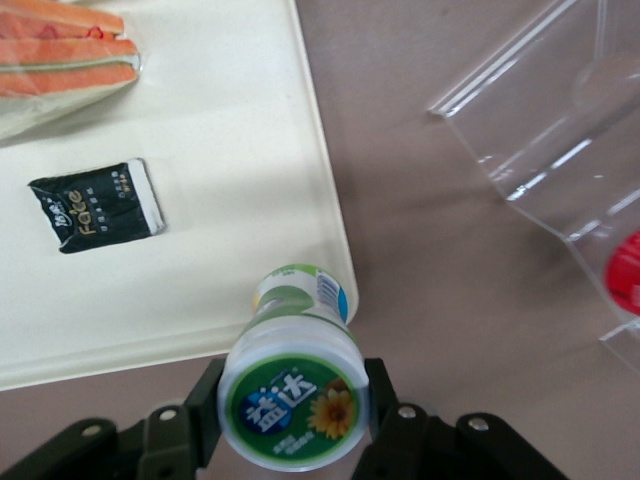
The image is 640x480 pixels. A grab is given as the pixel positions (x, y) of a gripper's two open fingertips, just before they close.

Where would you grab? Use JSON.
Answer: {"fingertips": [[87, 153], [125, 250]]}

